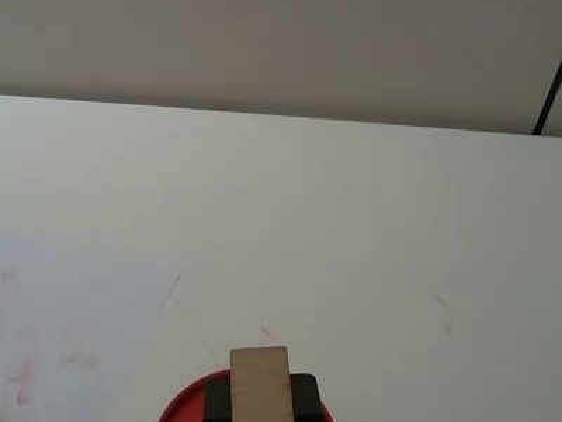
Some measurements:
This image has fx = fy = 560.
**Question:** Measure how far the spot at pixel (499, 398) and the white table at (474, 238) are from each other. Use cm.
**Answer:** 8.9

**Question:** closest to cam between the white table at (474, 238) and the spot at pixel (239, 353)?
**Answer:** spot at pixel (239, 353)

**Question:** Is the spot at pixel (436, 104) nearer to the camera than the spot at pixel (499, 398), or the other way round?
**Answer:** spot at pixel (499, 398)

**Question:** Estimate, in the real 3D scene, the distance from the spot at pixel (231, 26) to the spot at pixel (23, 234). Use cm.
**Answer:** 16.8

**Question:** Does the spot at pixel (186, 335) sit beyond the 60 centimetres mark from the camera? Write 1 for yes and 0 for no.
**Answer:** 0

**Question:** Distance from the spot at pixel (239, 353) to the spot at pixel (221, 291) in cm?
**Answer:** 9.2

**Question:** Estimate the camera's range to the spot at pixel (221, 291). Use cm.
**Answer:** 25.7

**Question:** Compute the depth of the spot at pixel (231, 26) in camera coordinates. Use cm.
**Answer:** 33.2

